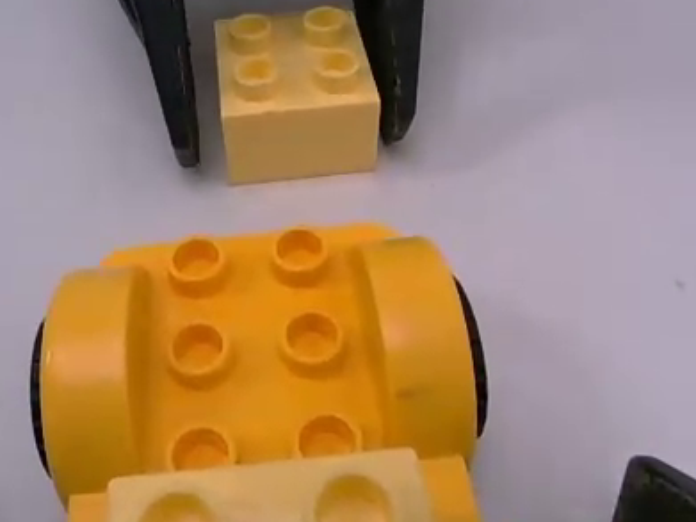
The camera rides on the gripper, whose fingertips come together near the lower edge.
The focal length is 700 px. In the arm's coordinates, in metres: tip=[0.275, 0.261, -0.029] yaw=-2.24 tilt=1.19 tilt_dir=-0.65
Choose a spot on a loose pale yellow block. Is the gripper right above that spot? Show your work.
Loose pale yellow block: pixel (301, 141)
Where the gripper would land: (277, 501)
Error right in the image ≈ 0.005 m
Error up in the image ≈ 0.076 m
Image right, in the arm's axes = (cos(yaw), sin(yaw)) = (cos(-2.24), sin(-2.24)) = (-0.620, -0.784)
Image up, in the arm's axes = (-sin(yaw), cos(yaw)) = (0.784, -0.620)
Move = error right × image right + error up × image up = 0.005 × (-0.620, -0.784) + 0.076 × (0.784, -0.620) = (0.056, -0.051) m
New position = tip + move = (0.275, 0.261) + (0.056, -0.051) = (0.331, 0.210) m
Length of the move = √(0.056² + (-0.051)²) = 0.076 m
Lined up (within 0.02 m)? 0.076 ≥ 0.02, so no
